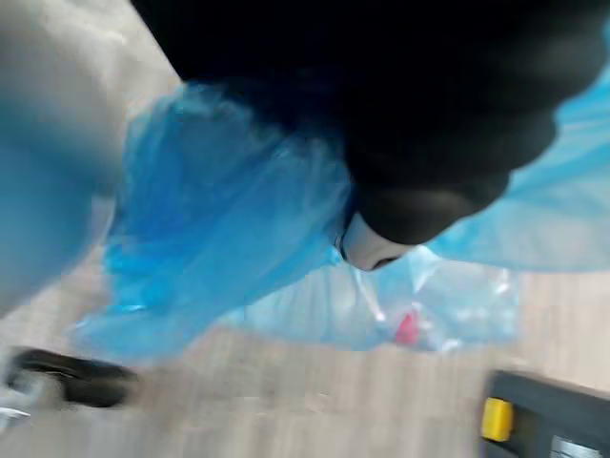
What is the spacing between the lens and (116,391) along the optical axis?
478 millimetres

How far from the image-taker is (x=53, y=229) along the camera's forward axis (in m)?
0.16

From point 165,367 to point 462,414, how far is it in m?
0.85

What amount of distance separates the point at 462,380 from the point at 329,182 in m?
1.03

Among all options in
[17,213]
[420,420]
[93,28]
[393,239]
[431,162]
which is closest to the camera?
[431,162]

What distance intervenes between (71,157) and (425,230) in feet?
0.64

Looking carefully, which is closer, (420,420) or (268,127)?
(268,127)

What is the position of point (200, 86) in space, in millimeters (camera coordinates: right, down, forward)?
(-30, -38, 74)

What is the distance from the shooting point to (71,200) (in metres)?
0.16

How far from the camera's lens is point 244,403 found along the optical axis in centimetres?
58.4

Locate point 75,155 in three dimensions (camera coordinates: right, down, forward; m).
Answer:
(-0.138, -0.046, 0.165)

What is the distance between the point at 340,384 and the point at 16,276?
66.6 centimetres

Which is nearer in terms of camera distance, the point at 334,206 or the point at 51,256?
the point at 334,206

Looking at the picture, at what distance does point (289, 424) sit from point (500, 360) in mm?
776

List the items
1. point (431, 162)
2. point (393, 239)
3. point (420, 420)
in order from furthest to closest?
1. point (420, 420)
2. point (393, 239)
3. point (431, 162)

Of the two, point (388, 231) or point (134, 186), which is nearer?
point (388, 231)

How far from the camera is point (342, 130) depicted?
0.06 meters

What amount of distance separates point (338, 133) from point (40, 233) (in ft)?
0.57

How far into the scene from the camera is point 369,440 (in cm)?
71.6

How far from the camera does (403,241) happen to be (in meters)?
0.07

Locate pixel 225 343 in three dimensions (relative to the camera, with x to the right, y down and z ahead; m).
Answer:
(-0.180, 0.214, 0.574)

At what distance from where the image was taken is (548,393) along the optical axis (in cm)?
84.0

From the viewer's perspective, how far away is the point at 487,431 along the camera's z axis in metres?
0.90
